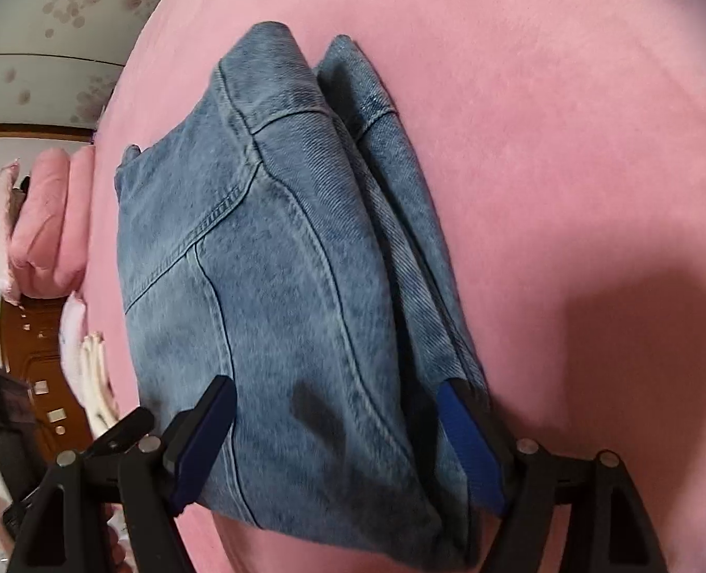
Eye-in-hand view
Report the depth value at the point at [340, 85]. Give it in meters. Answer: It's 0.124 meters away.
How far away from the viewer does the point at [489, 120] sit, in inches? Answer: 3.3 inches.
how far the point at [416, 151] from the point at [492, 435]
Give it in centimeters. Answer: Roughly 9.1 centimeters in a straight line.
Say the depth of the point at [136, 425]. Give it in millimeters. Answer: That's 185 millimeters.
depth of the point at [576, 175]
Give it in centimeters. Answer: 6.9 centimeters.
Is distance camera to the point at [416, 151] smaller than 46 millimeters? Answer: No.
